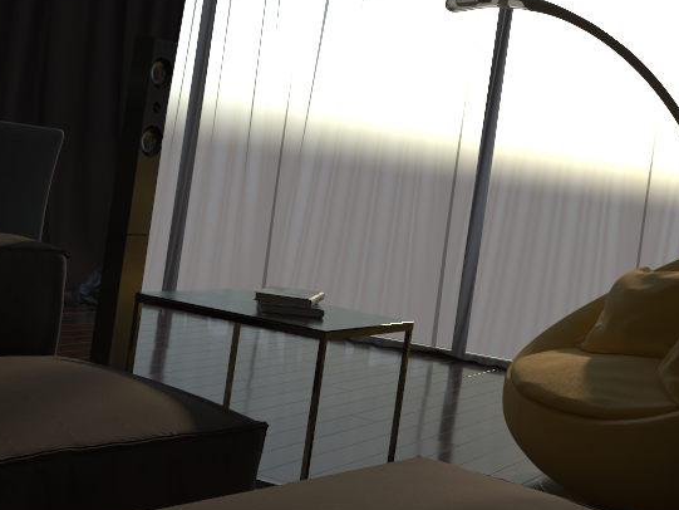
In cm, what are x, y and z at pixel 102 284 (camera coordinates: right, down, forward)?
(-68, 8, 345)

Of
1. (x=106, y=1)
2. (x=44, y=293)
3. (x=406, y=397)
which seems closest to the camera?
(x=44, y=293)

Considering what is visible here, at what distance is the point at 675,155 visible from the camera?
5.62 metres

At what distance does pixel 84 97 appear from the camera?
7075mm

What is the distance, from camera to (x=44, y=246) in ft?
10.1

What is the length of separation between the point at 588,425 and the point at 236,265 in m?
3.83

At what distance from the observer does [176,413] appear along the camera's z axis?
247cm

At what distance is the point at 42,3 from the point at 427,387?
11.9 ft

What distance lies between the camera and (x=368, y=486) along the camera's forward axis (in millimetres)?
1979

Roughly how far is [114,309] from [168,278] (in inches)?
140

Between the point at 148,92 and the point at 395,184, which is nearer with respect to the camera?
the point at 148,92

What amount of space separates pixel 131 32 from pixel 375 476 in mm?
5224

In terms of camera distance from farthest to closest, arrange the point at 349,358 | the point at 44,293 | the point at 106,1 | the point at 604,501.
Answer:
the point at 106,1 → the point at 349,358 → the point at 604,501 → the point at 44,293

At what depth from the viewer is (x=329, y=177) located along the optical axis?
6.54 m

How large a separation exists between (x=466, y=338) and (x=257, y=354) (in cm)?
116

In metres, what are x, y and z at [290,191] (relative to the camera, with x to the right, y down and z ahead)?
(-0.28, -0.37, 6.64)

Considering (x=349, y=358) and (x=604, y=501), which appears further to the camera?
(x=349, y=358)

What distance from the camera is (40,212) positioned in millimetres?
4492

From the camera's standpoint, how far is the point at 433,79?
616 centimetres

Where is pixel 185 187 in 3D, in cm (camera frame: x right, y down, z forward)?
(-90, -41, 692)

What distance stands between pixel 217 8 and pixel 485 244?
7.25 feet

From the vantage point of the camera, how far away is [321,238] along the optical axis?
652 cm
